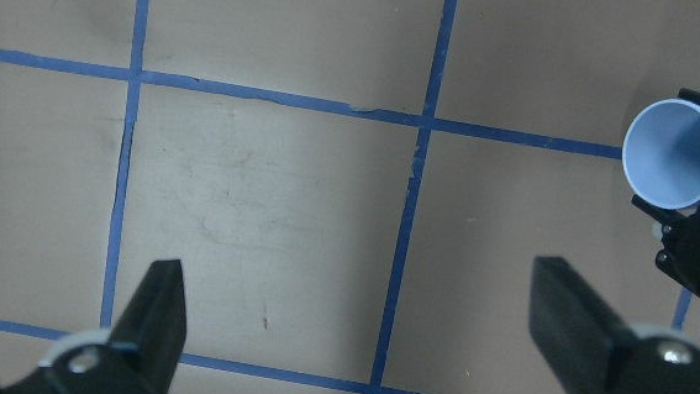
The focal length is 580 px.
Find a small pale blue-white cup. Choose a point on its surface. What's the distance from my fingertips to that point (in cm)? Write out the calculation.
Where the fingertips would meet: at (356, 271), depth: about 15.9 cm
Small pale blue-white cup: at (663, 138), depth: about 40.4 cm
Ahead = object depth - fingertip depth = 40.4 - 15.9 = 24.5 cm
Right of the fingertips: about 23.3 cm
Down from the fingertips: about -3.3 cm
Total distance = sqrt(ahead^2 + right^2 + down^2) = sqrt(24.5^2 + 23.3^2 + (-3.3)^2) = 34.0 cm
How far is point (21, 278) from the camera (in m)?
0.50
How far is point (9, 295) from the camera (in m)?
0.50
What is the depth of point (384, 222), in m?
0.48
